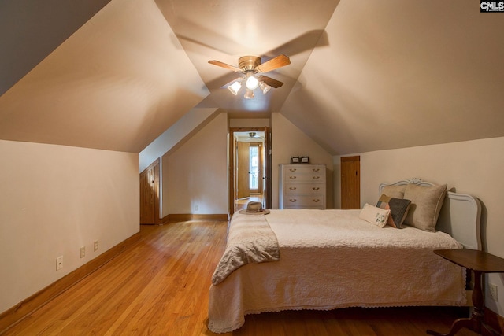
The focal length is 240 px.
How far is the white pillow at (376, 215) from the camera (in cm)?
247.5
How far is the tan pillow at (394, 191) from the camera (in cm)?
271.7
